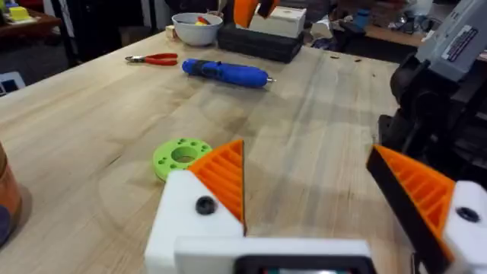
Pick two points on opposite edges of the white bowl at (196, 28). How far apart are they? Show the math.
Physical span ≈ 12.9 cm
Edge pixels: (174, 29), (218, 29)
Span in the image = 218 − 174 = 44 px
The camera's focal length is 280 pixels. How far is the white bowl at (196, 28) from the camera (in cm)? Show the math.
Depth = focal length × physical span ÷ span in the image = 280 × 12.9 ÷ 44 = 82.1 cm
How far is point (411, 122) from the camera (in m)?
0.420
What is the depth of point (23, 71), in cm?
259.8
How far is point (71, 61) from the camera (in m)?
2.242
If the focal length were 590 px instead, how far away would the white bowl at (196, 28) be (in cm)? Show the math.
Depth = focal length × physical span ÷ span in the image = 590 × 12.9 ÷ 44 = 173.0 cm
